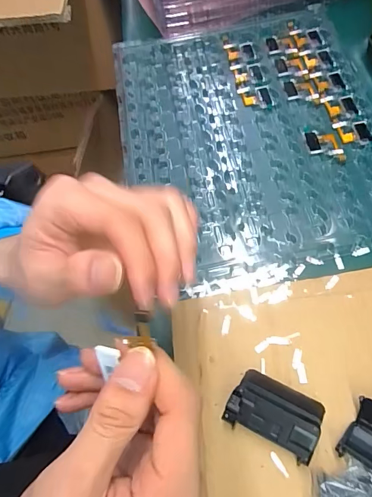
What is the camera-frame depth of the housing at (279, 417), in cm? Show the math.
Edges: (232, 390), (319, 439)
True size across the line of sight ≈ 7.8 cm
Size in pixels = √((319 − 232)² + (439 − 390)²) = 100 px
Focal length ≈ 390 px
Distance = focal length × true size ÷ size in pixels = 390 × 7.8 ÷ 100 = 30.4 cm
